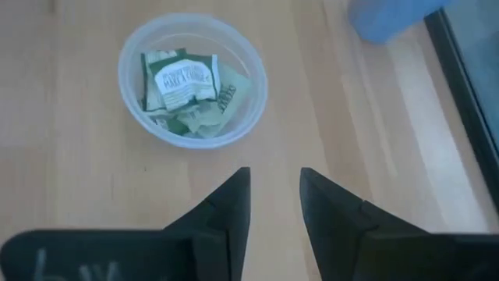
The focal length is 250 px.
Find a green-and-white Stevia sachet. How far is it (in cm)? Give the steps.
Pixel: (185, 72)
Edge pixels: (181, 54), (195, 103)
Size in the image = sqrt((195 - 181)^2 + (103 - 54)^2) = 51 px
Real size ≈ 4.0 cm
Distance = focal length * real size / size in the image = 250 * 4.0 / 51 = 19.6 cm
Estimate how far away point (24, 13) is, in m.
0.20
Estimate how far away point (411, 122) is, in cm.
32.1
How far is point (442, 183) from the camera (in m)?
0.31
